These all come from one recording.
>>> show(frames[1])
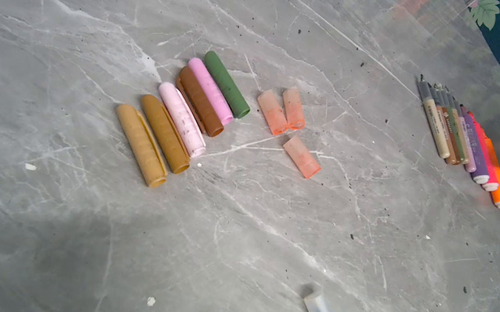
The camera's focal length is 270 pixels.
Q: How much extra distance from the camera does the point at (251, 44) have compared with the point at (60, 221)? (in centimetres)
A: 14.7 centimeters
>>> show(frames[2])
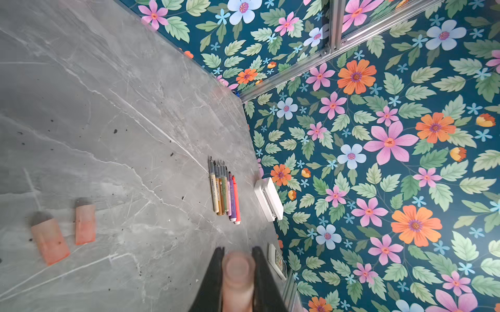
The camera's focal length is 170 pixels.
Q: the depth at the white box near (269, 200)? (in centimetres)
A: 62.0 centimeters
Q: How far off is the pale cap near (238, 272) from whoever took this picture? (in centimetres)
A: 7.1 centimeters
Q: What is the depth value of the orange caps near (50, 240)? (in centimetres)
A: 15.6 centimeters
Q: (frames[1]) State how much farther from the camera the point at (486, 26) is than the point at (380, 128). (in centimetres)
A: 38.1 centimeters
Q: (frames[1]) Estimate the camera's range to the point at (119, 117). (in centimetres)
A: 18.4 centimeters
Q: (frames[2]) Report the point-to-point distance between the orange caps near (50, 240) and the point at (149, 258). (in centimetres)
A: 11.3 centimeters
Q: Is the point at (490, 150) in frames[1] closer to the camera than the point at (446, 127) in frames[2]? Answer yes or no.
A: yes
